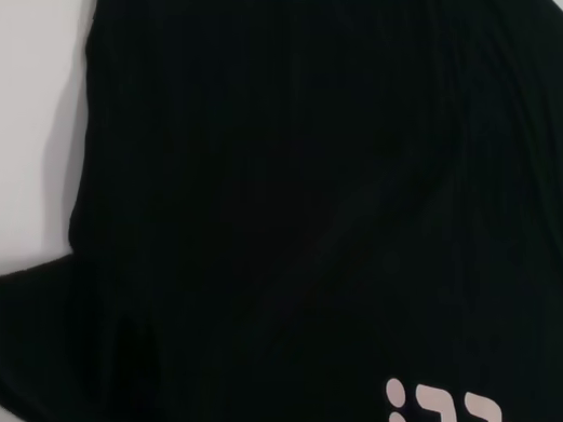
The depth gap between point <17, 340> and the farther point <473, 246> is 8.1 inches.
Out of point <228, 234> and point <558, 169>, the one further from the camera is point <558, 169>.
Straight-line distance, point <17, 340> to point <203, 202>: 3.7 inches.
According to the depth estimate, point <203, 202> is 10.8 inches from the camera.
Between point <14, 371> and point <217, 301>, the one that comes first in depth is point <14, 371>.
